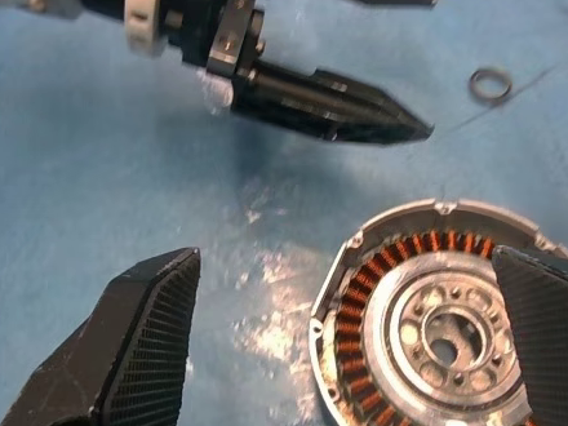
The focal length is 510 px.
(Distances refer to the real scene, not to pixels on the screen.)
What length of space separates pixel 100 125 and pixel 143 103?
24 millimetres

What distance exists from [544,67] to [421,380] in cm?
18.0

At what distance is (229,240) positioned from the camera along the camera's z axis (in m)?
0.217

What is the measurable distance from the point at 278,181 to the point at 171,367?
0.496 feet

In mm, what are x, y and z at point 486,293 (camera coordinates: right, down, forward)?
(69, 28, 172)

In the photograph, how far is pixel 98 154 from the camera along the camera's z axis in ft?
0.777

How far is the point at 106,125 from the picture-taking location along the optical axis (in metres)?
0.245

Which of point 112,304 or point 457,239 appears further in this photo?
point 457,239

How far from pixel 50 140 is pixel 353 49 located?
15.7 cm

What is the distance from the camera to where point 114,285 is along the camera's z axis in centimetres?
7.8

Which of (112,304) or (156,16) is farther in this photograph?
(156,16)

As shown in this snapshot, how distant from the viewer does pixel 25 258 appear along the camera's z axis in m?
0.211

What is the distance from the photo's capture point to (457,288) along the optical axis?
17.4cm

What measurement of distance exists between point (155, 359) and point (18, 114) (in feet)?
0.723

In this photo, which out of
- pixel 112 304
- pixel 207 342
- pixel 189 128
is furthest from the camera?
pixel 189 128

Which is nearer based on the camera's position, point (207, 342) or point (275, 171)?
point (207, 342)

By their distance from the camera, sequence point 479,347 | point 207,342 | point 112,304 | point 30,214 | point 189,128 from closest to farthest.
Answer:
1. point 112,304
2. point 479,347
3. point 207,342
4. point 30,214
5. point 189,128

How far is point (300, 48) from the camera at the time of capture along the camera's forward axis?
266 mm

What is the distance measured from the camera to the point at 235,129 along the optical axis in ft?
0.795

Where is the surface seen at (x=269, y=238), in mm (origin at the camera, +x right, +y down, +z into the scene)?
(-6, 11, 216)

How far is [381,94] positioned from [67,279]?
14.4 cm

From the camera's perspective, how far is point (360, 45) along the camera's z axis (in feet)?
0.867

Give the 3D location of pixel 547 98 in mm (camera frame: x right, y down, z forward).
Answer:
(128, -56, 243)
